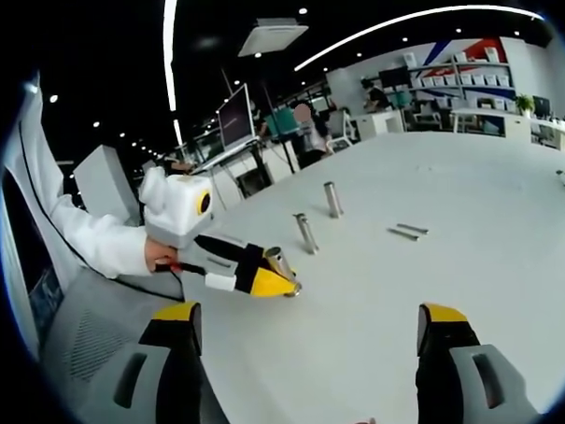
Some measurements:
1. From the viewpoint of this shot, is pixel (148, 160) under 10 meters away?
Yes
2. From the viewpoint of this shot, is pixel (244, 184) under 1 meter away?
No
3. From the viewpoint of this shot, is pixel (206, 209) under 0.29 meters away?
Yes
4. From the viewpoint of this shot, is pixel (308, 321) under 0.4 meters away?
Yes
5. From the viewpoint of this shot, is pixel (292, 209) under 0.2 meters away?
No
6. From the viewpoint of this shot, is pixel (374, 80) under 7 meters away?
Yes
